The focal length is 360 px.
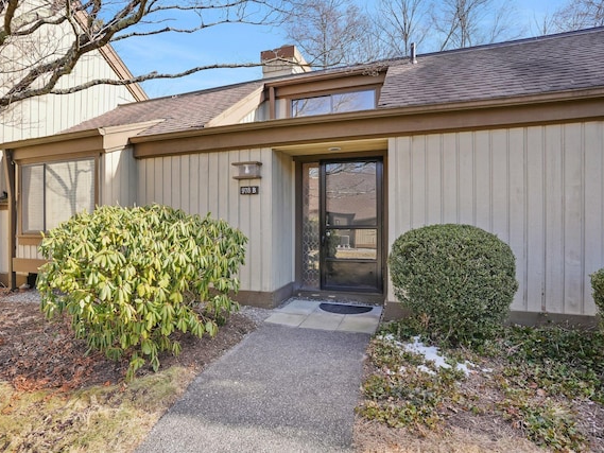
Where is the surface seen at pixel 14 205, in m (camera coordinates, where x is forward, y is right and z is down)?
(6.16, -5.00, -0.37)

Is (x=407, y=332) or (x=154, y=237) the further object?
(x=407, y=332)

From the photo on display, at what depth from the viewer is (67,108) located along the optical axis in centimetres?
775

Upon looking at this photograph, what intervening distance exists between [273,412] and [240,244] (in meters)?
1.86

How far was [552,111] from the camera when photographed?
13.3 feet

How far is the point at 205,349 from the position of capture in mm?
3511

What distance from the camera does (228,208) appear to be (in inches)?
211

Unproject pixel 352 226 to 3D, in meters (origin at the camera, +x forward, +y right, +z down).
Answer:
(5.74, 0.79, 0.00)

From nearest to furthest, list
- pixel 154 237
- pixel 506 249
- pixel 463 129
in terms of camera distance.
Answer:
pixel 154 237 → pixel 506 249 → pixel 463 129

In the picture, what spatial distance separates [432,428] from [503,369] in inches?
47.6

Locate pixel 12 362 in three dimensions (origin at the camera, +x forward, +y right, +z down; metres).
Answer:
(3.42, -2.80, 1.31)

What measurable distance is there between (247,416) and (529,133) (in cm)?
411

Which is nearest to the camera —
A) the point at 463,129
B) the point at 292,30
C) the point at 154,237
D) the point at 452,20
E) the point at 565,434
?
the point at 565,434

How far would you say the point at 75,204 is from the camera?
5692 mm

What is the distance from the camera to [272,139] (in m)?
5.09

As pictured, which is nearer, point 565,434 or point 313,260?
point 565,434

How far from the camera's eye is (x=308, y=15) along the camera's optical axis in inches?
198

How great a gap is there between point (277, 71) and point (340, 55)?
3.01 metres

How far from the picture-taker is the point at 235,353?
3509mm

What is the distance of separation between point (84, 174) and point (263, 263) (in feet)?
10.5

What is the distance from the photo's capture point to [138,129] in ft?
19.7

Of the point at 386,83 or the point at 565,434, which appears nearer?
the point at 565,434

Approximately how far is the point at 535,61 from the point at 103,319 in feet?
22.2
